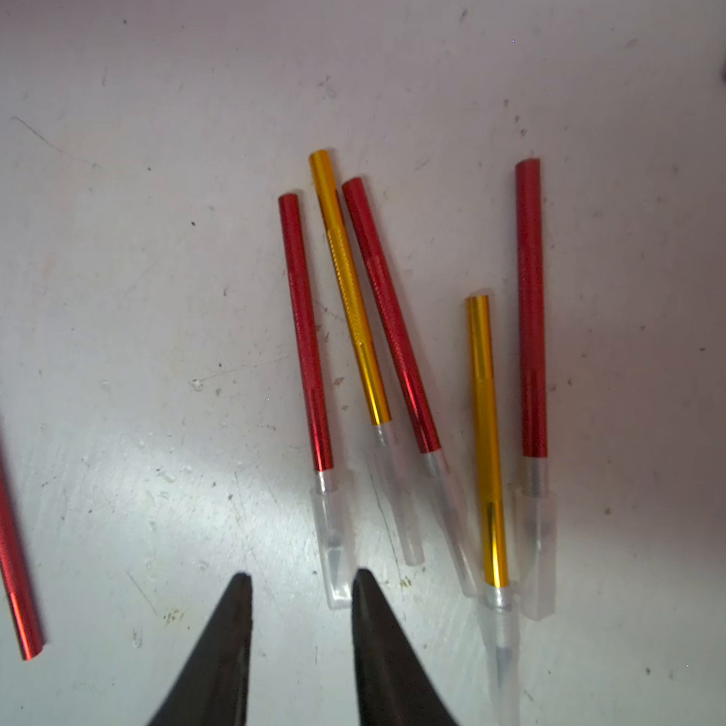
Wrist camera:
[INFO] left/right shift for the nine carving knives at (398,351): Right 3 centimeters
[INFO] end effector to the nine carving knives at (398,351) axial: 7 centimeters
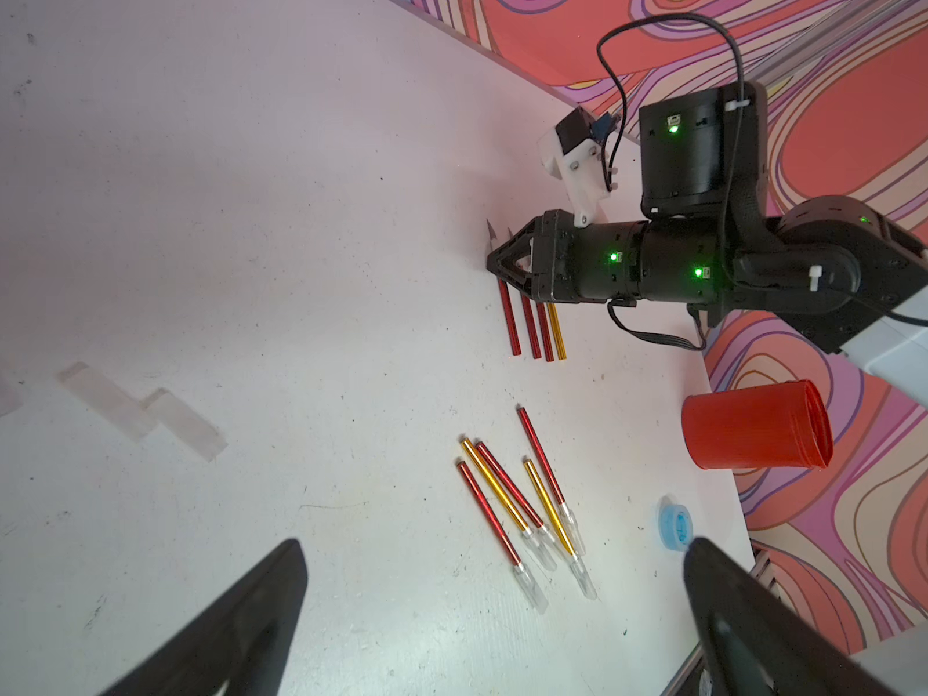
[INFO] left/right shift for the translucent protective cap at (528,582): Right 3 centimeters
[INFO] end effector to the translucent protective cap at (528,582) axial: 14 centimeters
